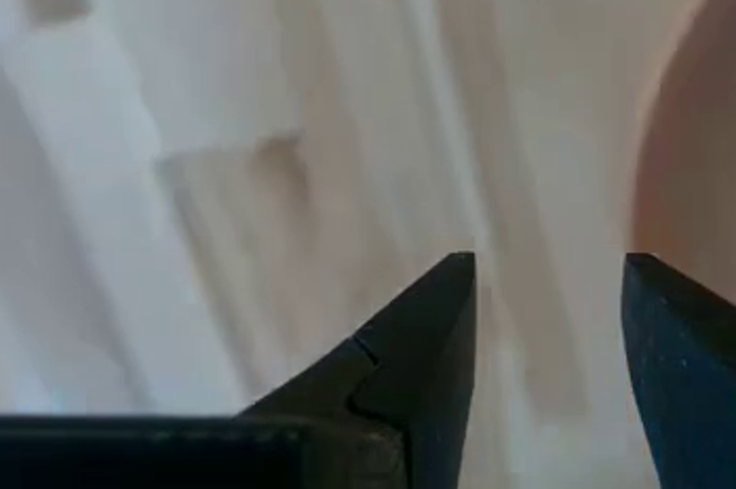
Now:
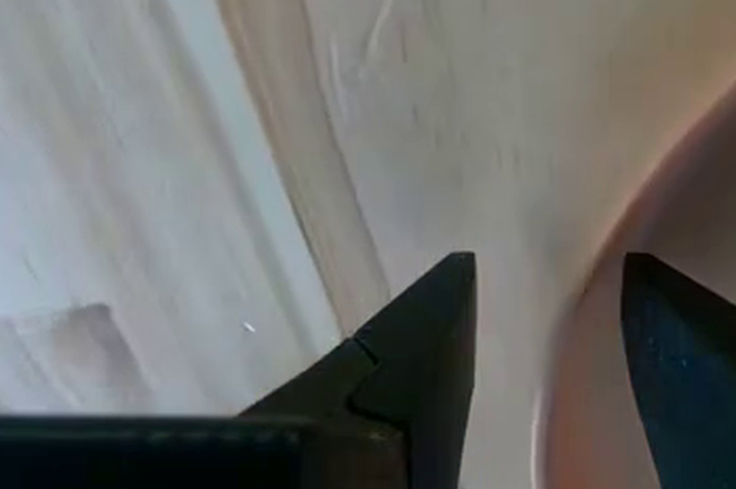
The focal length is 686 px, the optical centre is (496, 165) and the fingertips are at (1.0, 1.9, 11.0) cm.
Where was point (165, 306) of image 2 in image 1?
[342, 140]
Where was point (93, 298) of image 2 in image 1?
[288, 132]
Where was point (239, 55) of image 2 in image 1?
out of view
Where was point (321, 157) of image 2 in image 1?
[474, 21]
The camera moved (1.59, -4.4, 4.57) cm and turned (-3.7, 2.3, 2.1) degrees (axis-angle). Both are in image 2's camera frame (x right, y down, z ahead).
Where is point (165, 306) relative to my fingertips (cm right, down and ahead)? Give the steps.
Match in image 1: (342, 140)
Lens distortion: small
Without the rotation = (342, 140) rotated by (3.7, -2.3, -2.1) degrees = (310, 101)
Disparity in y = 101 - 306 = -205 px
Pixels from centre = 101 - 165 = -64 px
Depth = (focal length × move down - pixels from centre × move ahead) / disparity = (686 × (-4.4) - (-64) × 4.57) / (-205) = (-3018.4 - (-292.48)) / (-205) = -2725.92 / (-205) = 13.3 cm
Right of the camera = (x - centre x) × depth / focal length = (165 - 496) × 13.3 / 686 = -6.4 cm
Down from the camera = (y - centre y) × depth / focal length = (306 - 165) × 13.3 / 686 = 2.7 cm
Offset = (right, down, depth) - fingertips = (-6.4, 2.7, 13.3) - (1.0, 1.9, 11.0) = (-7.4, 0.8, 2.3) cm
Between the fingers? no
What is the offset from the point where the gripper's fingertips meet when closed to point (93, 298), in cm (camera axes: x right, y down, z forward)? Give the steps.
Match in image 1: (288, 132)
Lens distortion: small
Without the rotation = (288, 132) rotated by (3.7, -2.3, -2.1) degrees = (255, 95)
Disparity in y = 95 - 298 = -203 px
Pixels from centre = 95 - 165 = -70 px
Depth = (focal length × move down - pixels from centre × move ahead) / disparity = (686 × (-4.4) - (-70) × 4.57) / (-203) = (-3018.4 - (-319.9)) / (-203) = -2698.5 / (-203) = 13.3 cm
Right of the camera = (x - centre x) × depth / focal length = (93 - 496) × 13.3 / 686 = -7.8 cm
Down from the camera = (y - centre y) × depth / focal length = (298 - 165) × 13.3 / 686 = 2.6 cm
Offset = (right, down, depth) - fingertips = (-7.8, 2.6, 13.3) - (1.0, 1.9, 11.0) = (-8.8, 0.7, 2.3) cm
Between the fingers? no
